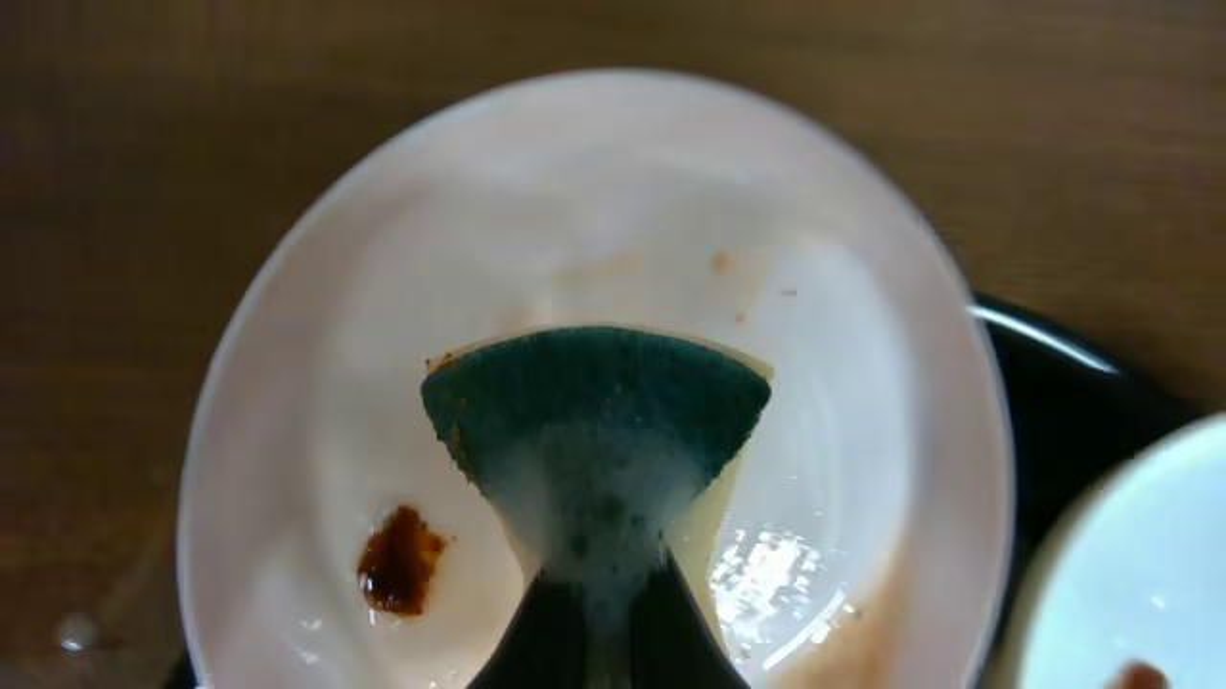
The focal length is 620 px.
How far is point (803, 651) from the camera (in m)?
0.162
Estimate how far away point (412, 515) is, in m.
0.152
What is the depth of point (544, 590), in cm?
7.6
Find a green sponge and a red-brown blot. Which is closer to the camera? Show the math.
Green sponge: pixel (594, 412), depth ≈ 8.2 cm
Red-brown blot: pixel (399, 559), depth ≈ 15.0 cm
Compare the depths: 8.2 < 15.0
Closer: green sponge
